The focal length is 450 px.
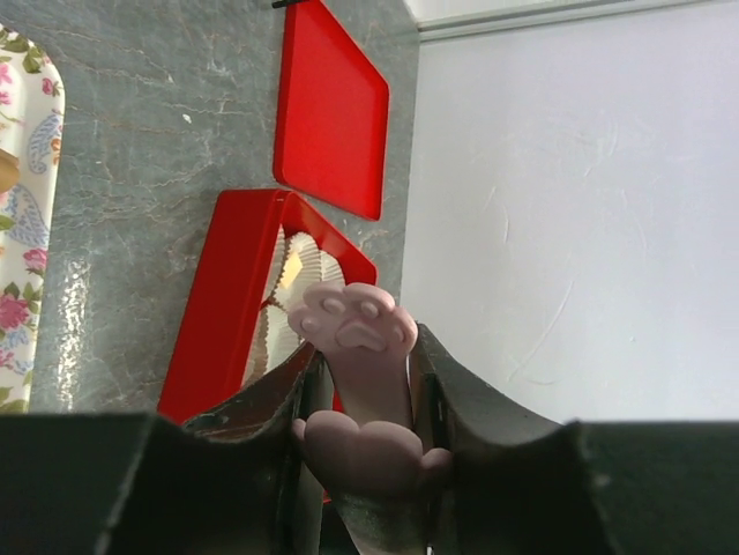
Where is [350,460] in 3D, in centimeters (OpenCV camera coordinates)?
(-0.5, 3.5, 8.8)

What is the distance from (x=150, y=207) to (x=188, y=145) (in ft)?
0.19

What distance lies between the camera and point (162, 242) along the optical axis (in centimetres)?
31.4

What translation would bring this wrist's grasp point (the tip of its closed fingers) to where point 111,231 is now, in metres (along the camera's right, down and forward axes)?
(-0.163, -0.048, 0.129)

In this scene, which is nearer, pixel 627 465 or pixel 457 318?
pixel 627 465

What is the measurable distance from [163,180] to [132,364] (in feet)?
0.41

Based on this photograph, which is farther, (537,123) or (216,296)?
(537,123)

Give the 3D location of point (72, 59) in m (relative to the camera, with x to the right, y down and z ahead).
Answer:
(-0.170, -0.122, 0.250)

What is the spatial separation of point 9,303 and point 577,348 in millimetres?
712

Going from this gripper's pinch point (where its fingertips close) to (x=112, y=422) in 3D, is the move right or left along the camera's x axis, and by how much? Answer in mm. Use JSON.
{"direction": "left", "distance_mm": 18}

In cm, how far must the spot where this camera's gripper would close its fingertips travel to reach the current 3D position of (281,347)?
30.2

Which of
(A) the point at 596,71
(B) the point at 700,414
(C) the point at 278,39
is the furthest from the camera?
(A) the point at 596,71

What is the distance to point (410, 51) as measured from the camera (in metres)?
0.76

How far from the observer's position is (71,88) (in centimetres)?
25.0

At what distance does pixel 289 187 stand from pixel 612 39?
61.5 centimetres

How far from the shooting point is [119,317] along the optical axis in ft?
0.94

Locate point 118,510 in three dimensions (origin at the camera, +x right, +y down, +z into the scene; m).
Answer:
(-0.017, 0.015, 0.030)

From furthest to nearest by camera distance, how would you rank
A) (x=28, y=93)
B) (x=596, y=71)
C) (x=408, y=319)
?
1. (x=596, y=71)
2. (x=28, y=93)
3. (x=408, y=319)

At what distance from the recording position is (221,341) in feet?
1.04

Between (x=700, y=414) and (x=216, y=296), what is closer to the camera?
(x=216, y=296)

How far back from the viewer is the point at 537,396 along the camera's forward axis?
0.73 m

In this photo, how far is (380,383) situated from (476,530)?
65 mm

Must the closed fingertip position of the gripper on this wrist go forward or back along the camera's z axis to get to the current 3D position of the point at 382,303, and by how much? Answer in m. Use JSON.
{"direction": "back", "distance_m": 0.032}

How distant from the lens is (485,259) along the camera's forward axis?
77.7 centimetres

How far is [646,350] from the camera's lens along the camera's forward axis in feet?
2.23

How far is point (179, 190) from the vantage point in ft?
1.07

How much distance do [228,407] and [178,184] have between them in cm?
28.3
